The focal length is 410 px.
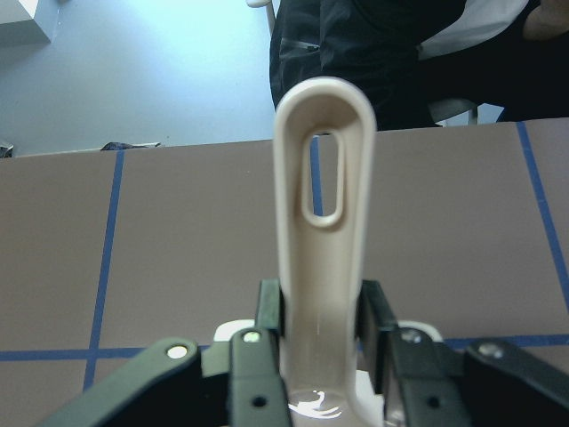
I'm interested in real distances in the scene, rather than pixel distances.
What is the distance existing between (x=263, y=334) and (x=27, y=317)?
0.426m

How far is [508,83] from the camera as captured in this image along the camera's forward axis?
0.842 metres

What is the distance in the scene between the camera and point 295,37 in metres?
0.891

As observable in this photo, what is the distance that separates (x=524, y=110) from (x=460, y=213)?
624 millimetres

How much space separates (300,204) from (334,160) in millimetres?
331

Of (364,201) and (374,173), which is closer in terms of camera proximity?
(364,201)

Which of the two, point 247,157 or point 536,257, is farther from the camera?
point 247,157

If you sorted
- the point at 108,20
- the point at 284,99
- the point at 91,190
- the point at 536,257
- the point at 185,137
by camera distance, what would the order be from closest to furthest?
1. the point at 284,99
2. the point at 536,257
3. the point at 91,190
4. the point at 185,137
5. the point at 108,20

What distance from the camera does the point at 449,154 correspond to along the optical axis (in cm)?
46.1

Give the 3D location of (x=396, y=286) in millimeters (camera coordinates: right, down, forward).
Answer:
(107, 74, 404)

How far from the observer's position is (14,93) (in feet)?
5.600

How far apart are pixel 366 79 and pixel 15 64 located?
1786 millimetres

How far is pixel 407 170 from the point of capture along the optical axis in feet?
1.501

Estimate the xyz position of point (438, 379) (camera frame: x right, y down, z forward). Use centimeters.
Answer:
(3.2, 3.6, 8.8)

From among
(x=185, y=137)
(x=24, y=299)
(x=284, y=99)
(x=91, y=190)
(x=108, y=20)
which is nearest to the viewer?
(x=284, y=99)

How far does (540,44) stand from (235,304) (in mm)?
748

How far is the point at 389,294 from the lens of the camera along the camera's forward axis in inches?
15.82

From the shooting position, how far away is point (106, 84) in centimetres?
167.8

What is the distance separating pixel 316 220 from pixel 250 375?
7.1cm

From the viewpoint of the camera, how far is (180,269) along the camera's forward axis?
1.429 ft

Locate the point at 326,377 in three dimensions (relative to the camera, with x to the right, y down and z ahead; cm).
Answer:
(1.5, 6.6, 16.4)

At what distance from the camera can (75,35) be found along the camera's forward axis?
1828 millimetres

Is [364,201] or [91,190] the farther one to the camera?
[91,190]
